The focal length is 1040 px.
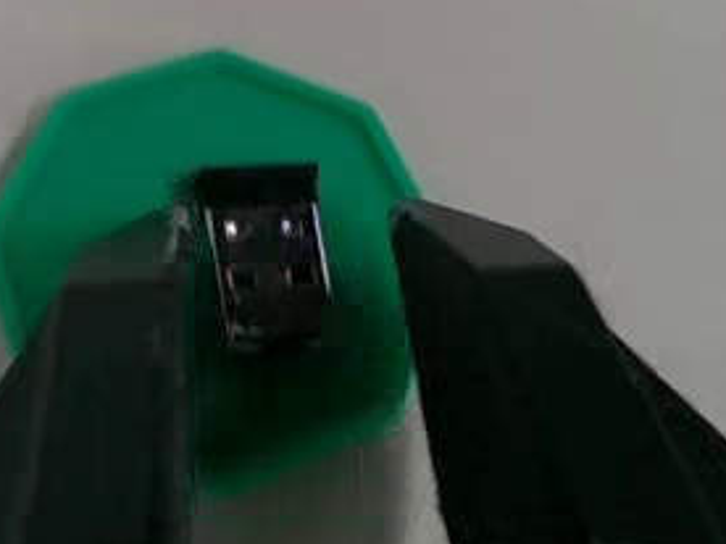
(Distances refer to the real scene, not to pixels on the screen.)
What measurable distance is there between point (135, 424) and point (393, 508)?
46 millimetres

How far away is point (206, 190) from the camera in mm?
107

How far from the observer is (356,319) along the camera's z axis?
0.11 meters

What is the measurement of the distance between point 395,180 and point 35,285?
4.1 centimetres

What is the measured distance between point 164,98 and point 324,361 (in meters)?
0.04

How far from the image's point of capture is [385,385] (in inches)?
4.25

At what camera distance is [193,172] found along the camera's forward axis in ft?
0.36

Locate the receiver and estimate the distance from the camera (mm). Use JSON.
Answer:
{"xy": [266, 264], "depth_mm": 105}

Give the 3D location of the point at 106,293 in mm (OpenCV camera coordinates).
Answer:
(-19, 2, 74)

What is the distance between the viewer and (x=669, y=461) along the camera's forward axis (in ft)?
0.23

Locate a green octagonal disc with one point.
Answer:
[201, 264]

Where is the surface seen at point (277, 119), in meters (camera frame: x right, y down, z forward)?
(-0.010, -0.017, 0.117)

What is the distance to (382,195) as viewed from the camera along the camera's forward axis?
116mm

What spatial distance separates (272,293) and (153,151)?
0.02 m

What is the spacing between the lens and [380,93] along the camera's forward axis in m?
0.13

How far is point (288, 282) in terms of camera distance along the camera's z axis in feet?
0.34
